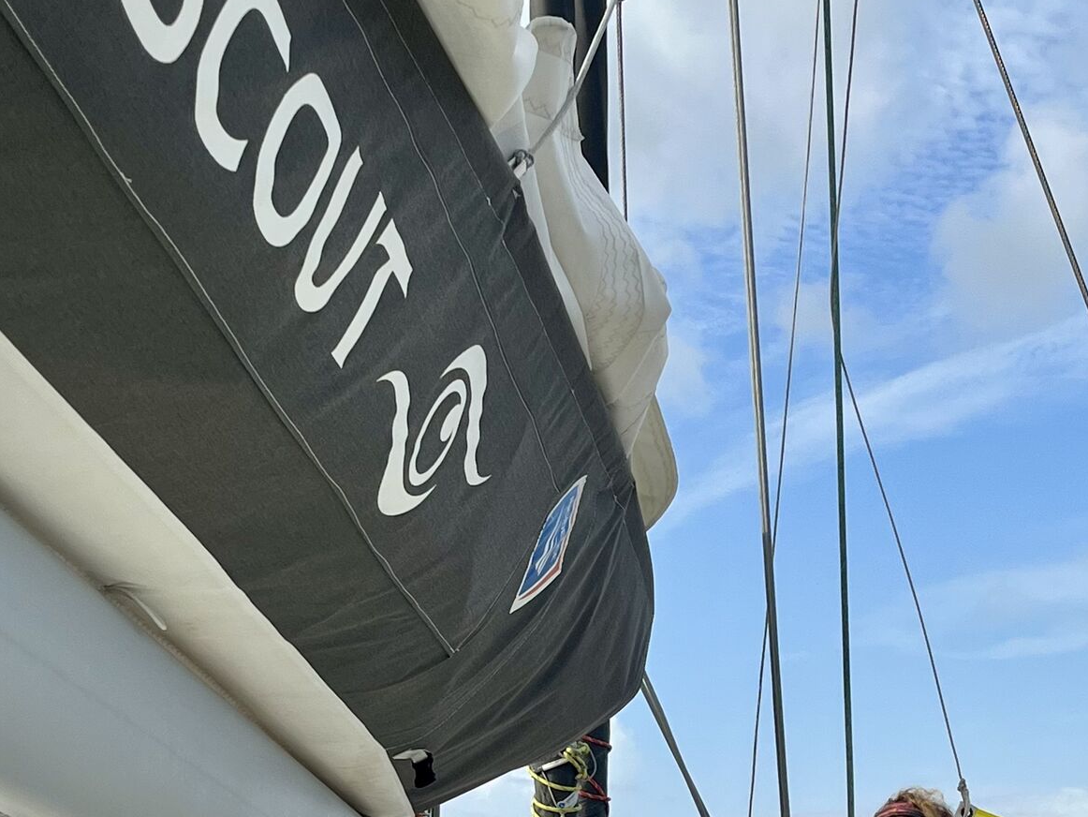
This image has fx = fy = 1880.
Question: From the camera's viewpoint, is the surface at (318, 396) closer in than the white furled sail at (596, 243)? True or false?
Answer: true

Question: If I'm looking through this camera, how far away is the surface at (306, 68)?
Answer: About 182 centimeters.

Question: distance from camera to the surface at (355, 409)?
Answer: 193 centimeters.

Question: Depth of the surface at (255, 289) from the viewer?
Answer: The camera is 182 centimeters from the surface at (255, 289).

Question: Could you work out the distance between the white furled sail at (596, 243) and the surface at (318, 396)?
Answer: It comes to 62 centimeters.

